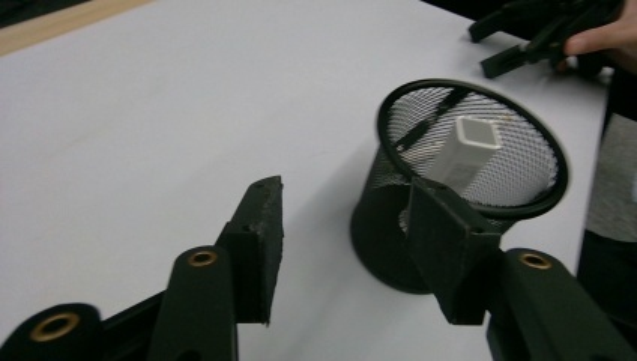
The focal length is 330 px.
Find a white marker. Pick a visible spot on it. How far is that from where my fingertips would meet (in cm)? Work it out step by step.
Where the fingertips would meet: pixel (346, 202), depth ~ 11.4 cm
White marker: pixel (464, 151), depth ~ 15.7 cm
Ahead = object depth - fingertip depth = 15.7 - 11.4 = 4.3 cm
Right of the fingertips ~ 6.1 cm
Down from the fingertips ~ -2.2 cm
Distance = sqrt(ahead**2 + right**2 + down**2) = sqrt(4.3**2 + 6.1**2 + (-2.2)**2) = 7.8 cm
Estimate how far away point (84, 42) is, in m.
0.34
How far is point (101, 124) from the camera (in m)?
0.27
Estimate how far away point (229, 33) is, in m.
0.37
